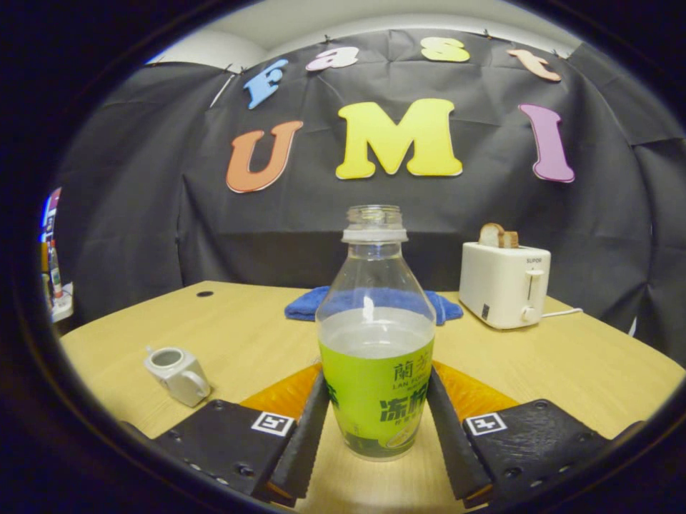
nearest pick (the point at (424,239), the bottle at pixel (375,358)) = bottle at pixel (375,358)
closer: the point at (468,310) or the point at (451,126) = point at (468,310)
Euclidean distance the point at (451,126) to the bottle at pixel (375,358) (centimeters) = 69.6
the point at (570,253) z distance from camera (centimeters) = 39.7
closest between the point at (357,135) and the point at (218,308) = point at (218,308)
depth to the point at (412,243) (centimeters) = 57.6
